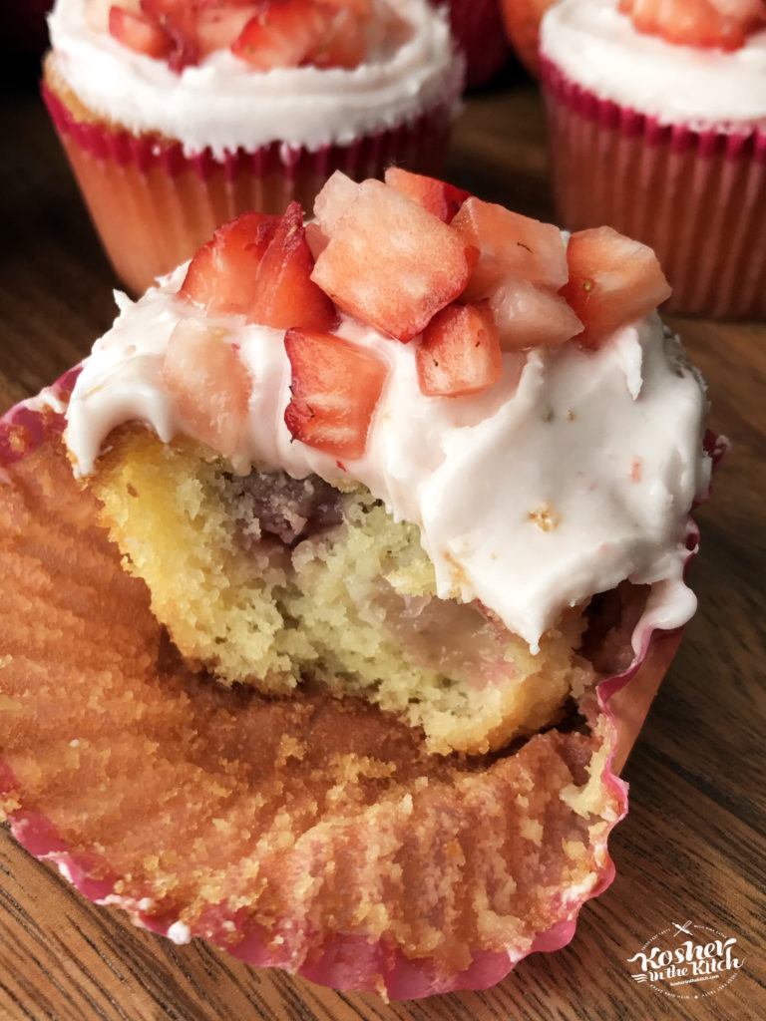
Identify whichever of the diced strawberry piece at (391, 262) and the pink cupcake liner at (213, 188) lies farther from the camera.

The pink cupcake liner is more distant.

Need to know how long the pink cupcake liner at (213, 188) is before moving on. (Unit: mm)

56 mm.

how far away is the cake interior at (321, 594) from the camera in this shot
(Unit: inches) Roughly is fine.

I'd estimate 7 in.

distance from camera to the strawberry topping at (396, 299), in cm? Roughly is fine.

Somewhere near 16 cm.

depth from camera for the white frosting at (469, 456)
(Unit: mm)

155 mm or so.

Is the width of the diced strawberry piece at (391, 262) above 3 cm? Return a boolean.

False

